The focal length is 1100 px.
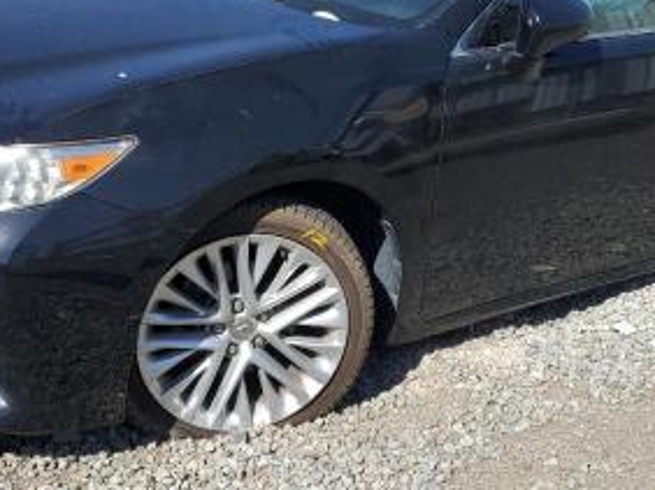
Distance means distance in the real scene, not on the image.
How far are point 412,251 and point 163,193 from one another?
0.88m

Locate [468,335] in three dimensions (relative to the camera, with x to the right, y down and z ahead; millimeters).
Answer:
(503, 323, 3956)

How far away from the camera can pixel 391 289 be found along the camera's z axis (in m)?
3.34

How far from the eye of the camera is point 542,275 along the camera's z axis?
147 inches

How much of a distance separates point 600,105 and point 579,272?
0.63m

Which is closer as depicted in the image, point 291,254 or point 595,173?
point 291,254

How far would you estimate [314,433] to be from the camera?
3.26m

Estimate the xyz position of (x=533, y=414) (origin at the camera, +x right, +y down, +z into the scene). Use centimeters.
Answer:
(65, 53, 349)

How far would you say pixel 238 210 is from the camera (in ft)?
9.61

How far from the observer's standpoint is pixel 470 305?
356 centimetres

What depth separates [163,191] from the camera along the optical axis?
2725 mm

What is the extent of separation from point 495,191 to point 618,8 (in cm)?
86

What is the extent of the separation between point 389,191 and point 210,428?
837mm

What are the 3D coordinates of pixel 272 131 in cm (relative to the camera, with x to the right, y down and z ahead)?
(-14, -30, 289)

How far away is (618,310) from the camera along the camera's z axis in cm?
426

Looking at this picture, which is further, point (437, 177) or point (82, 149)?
point (437, 177)

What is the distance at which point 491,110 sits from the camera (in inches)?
130

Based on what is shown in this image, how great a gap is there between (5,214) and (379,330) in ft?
4.30

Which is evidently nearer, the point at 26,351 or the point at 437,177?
the point at 26,351

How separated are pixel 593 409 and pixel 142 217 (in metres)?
1.67

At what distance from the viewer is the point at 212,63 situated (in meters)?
2.91
